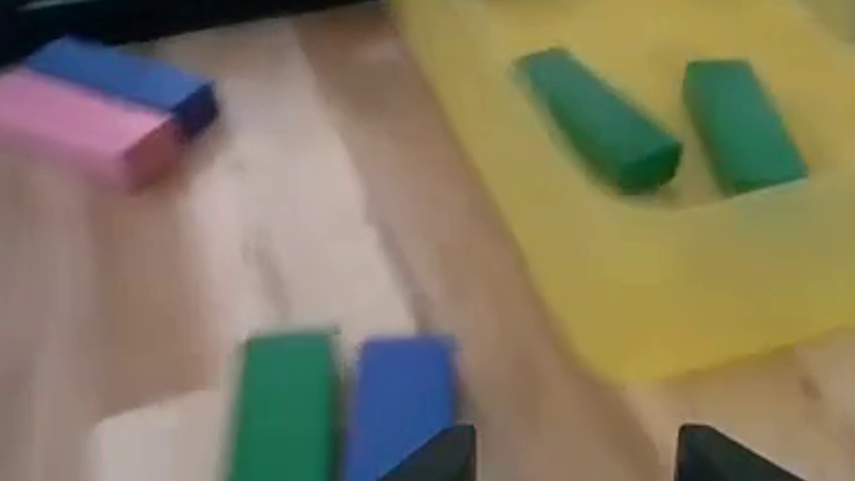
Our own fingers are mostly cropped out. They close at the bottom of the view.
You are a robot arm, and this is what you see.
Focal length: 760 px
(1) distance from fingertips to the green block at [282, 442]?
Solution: 0.090 metres
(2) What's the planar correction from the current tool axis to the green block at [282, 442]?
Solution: 0.064 metres left, 0.028 metres down
